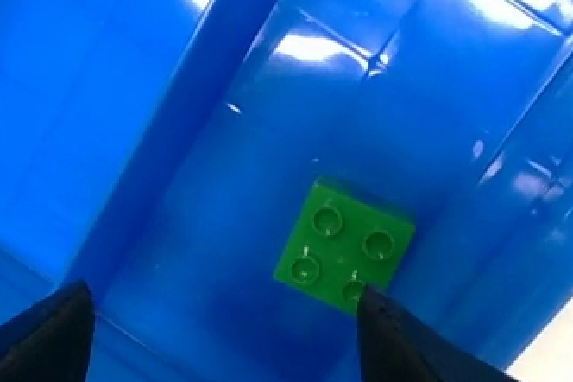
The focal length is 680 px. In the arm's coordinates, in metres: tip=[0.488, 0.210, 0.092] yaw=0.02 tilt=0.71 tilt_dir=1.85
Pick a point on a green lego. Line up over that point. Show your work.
Green lego: at (347, 244)
Going straight down, the gripper lands at: (277, 234)
Gap right in the picture ≈ 0.023 m
Gap up in the picture ≈ 0.003 m
Picture right, in the arm's axes = (cos(yaw), sin(yaw)) = (cos(0.02), sin(0.02)) = (1.000, 0.020)
Picture up, in the arm's axes = (-sin(yaw), cos(yaw)) = (-0.020, 1.000)
Move = gap right * picture right + gap up * picture up = 0.023 * (1.000, 0.020) + 0.003 * (-0.020, 1.000) = (0.023, 0.003) m
New position = tip + move = (0.488, 0.210) + (0.023, 0.003) = (0.511, 0.213) m
Length of the move = sqrt(0.023^2 + 0.003^2) = 0.023 m
Lined up before moving (within 0.02 m)? 0.023 >= 0.02, so no
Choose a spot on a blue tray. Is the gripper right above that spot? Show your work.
Blue tray: at (33, 45)
Going straight down, the gripper lands at: (277, 234)
Gap right in the picture ≈ -0.082 m
Gap up in the picture ≈ 0.059 m
Picture right, in the arm's axes = (cos(yaw), sin(yaw)) = (cos(0.02), sin(0.02)) = (1.000, 0.020)
Picture up, in the arm's axes = (-sin(yaw), cos(yaw)) = (-0.020, 1.000)
Move = gap right * picture right + gap up * picture up = -0.082 * (1.000, 0.020) + 0.059 * (-0.020, 1.000) = (-0.083, 0.057) m
New position = tip + move = (0.488, 0.210) + (-0.083, 0.057) = (0.405, 0.267) m
Length of the move = sqrt((-0.083)^2 + 0.057^2) = 0.101 m
Lined up (within 0.02 m)? 0.101 >= 0.02, so no
